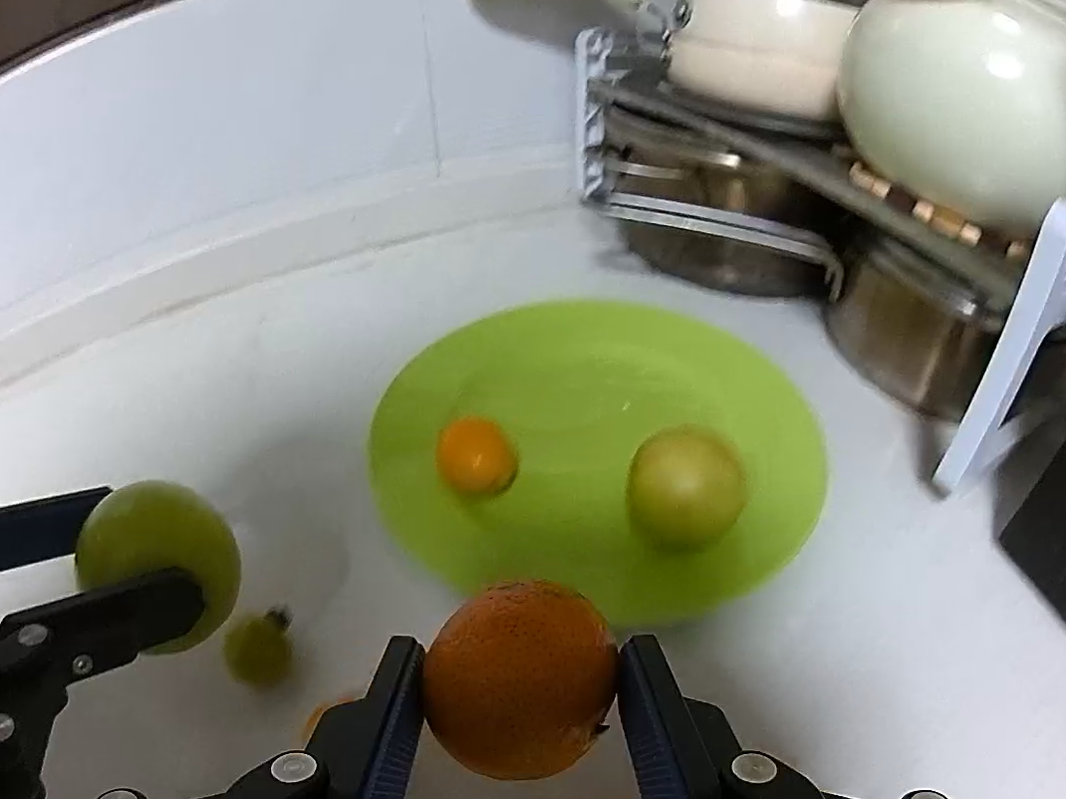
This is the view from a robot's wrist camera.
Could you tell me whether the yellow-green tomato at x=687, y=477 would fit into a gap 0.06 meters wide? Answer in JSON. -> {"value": true}
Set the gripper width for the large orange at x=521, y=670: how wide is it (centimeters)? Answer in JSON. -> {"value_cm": 3.5}
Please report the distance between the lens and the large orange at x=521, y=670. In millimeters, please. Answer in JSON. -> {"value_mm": 103}
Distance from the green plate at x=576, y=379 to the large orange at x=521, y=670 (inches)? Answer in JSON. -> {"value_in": 10.0}
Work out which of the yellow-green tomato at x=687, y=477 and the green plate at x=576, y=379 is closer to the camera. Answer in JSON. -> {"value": "yellow-green tomato"}
